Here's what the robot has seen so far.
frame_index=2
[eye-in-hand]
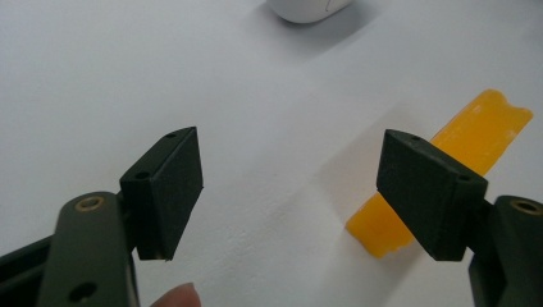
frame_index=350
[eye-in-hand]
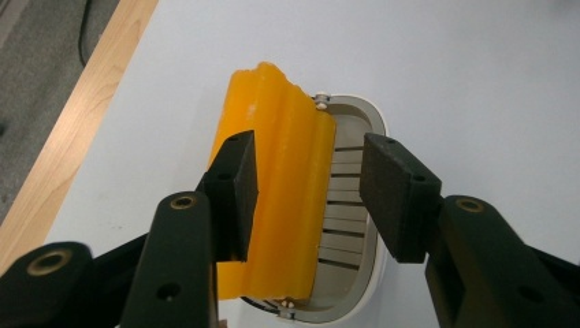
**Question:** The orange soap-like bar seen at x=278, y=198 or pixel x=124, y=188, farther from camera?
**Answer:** Comparing pixel x=124, y=188 and the orange soap-like bar seen at x=278, y=198, the more distant object is pixel x=124, y=188.

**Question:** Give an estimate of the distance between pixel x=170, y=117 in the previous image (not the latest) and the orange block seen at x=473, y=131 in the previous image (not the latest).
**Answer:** distance from pixel x=170, y=117 in the previous image (not the latest) to the orange block seen at x=473, y=131 in the previous image (not the latest) is roughly 19.5 centimetres

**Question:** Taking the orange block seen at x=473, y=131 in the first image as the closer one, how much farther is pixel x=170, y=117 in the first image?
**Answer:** Pixel x=170, y=117 in the first image is more remote from the camera than the orange block seen at x=473, y=131 in the first image by 6.4 centimetres.

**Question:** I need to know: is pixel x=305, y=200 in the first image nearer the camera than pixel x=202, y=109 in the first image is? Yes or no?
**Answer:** Yes

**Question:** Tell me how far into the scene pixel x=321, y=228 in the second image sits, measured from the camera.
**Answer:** The distance between the lens and pixel x=321, y=228 in the second image is 17.4 centimetres.

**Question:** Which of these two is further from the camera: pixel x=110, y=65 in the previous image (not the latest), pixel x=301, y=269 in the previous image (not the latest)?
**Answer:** Depth comparison of pixel x=110, y=65 in the previous image (not the latest) and pixel x=301, y=269 in the previous image (not the latest): the farther is pixel x=110, y=65 in the previous image (not the latest).

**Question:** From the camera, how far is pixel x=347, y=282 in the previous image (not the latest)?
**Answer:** The camera depth at pixel x=347, y=282 in the previous image (not the latest) is 16.1 centimetres.

